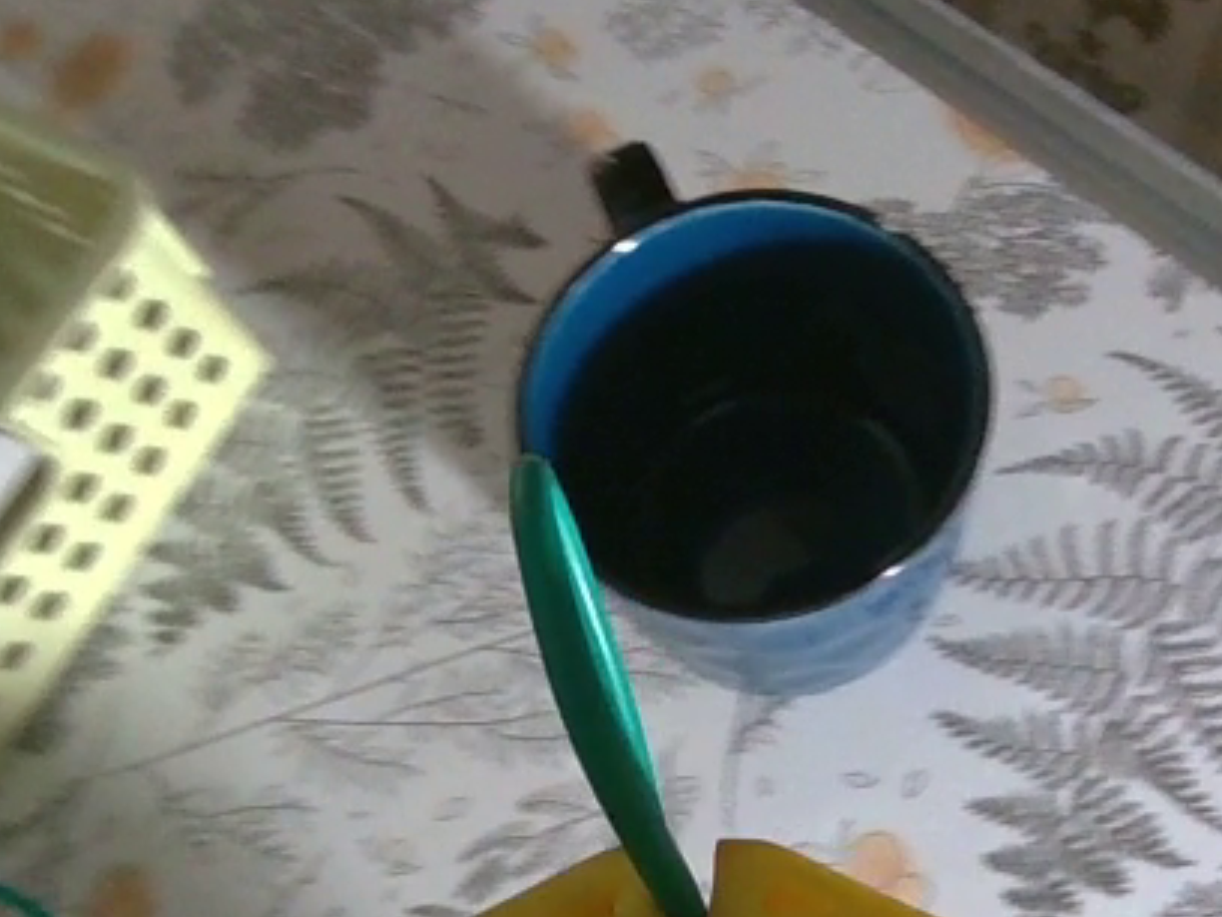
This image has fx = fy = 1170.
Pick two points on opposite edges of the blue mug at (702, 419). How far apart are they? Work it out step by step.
Physical span ~ 8.7 cm
Opposite edges: (522, 369), (968, 495)
Span in pixels = sqrt((968 - 522)**2 + (495 - 369)**2) = 463 px
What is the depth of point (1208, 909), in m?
0.247
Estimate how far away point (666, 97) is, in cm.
35.2
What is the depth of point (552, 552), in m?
0.073
